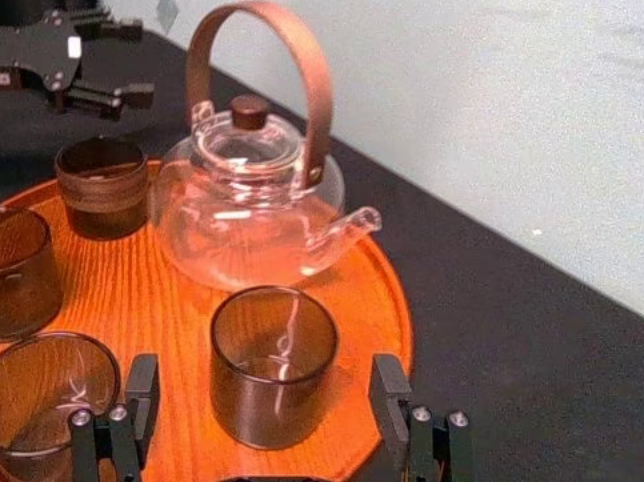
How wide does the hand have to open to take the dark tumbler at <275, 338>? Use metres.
About 0.057 metres.
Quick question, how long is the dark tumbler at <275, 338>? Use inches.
About 3.3 inches, I think.
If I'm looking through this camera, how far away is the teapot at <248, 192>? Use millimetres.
Its depth is about 342 millimetres.
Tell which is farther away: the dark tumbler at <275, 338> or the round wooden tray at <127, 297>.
The round wooden tray is further away.
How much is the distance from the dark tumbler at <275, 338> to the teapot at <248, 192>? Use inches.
approx 3.7 inches
